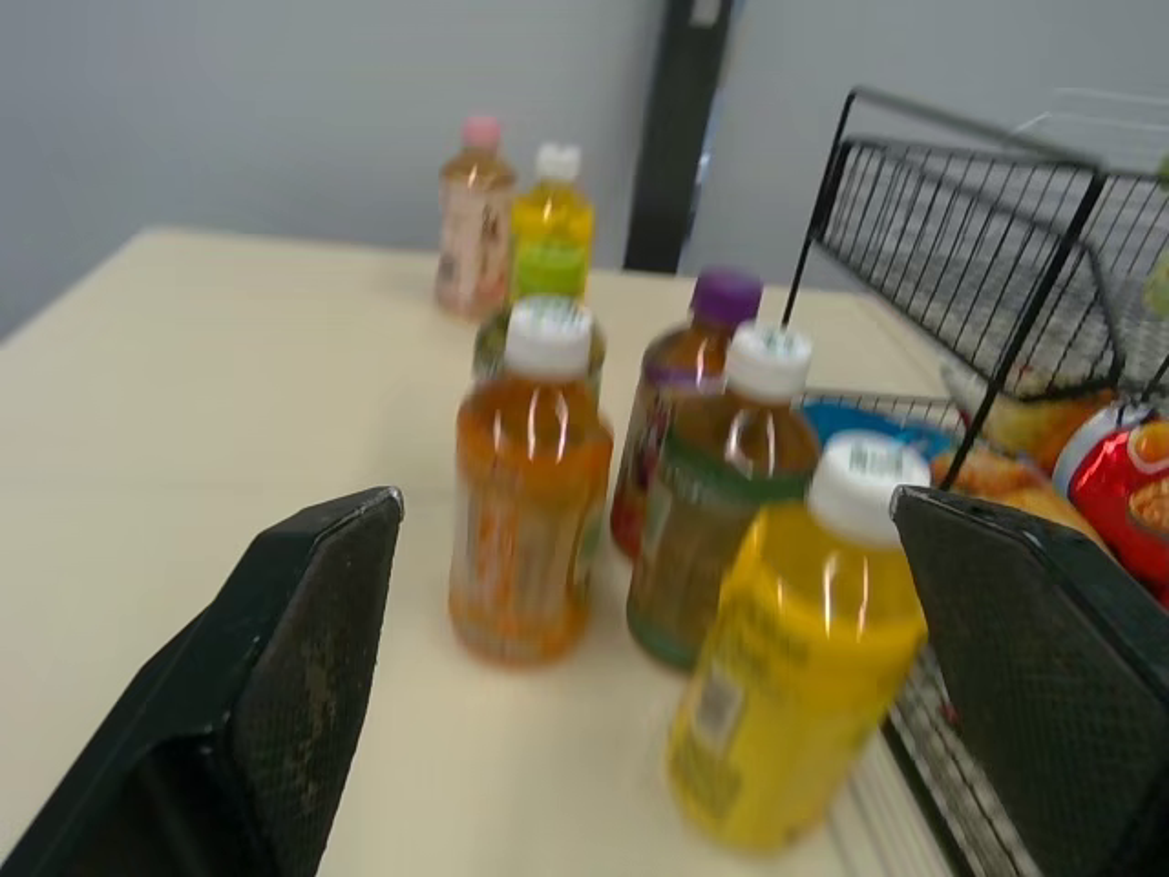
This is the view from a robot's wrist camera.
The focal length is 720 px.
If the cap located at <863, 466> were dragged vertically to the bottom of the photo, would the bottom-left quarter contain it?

no

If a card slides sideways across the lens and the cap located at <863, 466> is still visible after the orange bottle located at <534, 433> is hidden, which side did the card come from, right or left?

left

